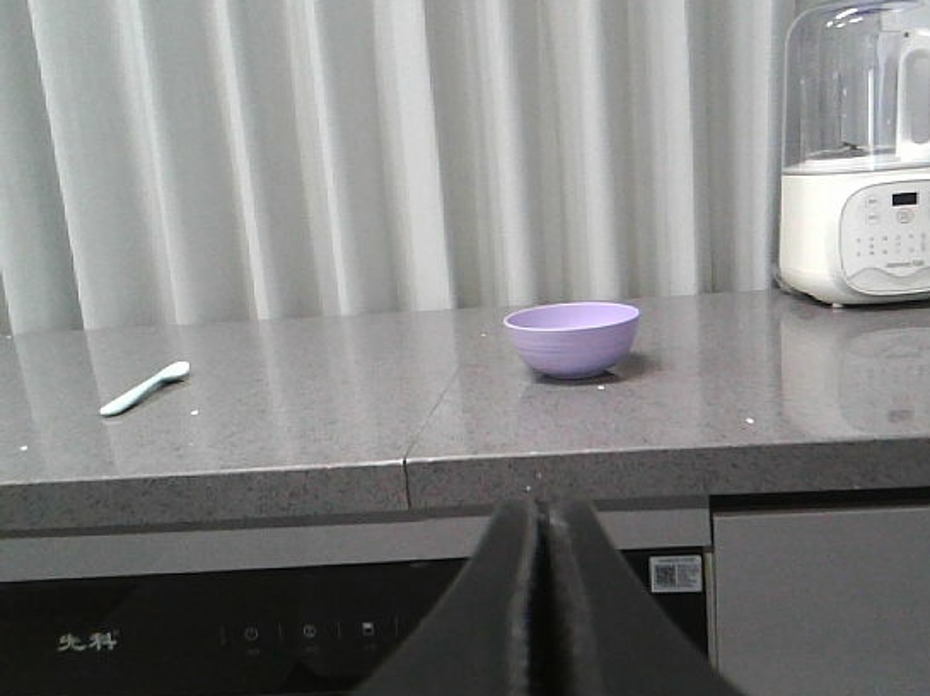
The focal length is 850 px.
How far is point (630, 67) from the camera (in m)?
1.197
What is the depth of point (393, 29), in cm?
118.8
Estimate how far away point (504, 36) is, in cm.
117.5
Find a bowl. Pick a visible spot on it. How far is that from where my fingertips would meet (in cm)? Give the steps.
Where the fingertips would meet: at (550, 561), depth ≈ 12.0 cm
Bowl: at (570, 342), depth ≈ 77.1 cm
Forward = object depth − fingertip depth = 77.1 − 12.0 = 65.1 cm
Right of the fingertips ≈ 1.9 cm
Down from the fingertips ≈ -3.7 cm
Straight-line distance = √(forward² + right² + down²) = √(65.1² + 1.9² + (-3.7)²) = 65.2 cm
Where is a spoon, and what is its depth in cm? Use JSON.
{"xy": [176, 372], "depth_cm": 92.6}
